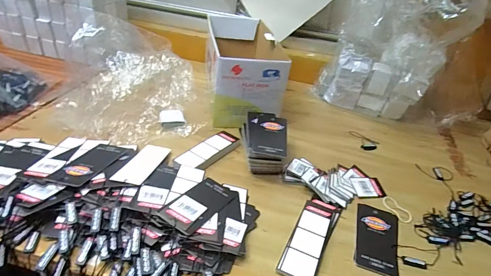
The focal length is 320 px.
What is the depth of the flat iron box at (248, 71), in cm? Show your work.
Opposite edges: (238, 16), (238, 127)
Actual span ≈ 23.1 cm
Apparent span = 127 - 16 = 111 px
Depth = focal length · actual span / apparent span = 320 · 23.1 / 111 = 66.6 cm
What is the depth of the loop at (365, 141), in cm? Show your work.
Opposite edges: (348, 132), (377, 146)
Actual span ≈ 6.0 cm
Apparent span = √((377 - 348)² + (146 - 132)²) = 32 px
Depth = focal length · actual span / apparent span = 320 · 6.0 / 32 = 60.0 cm
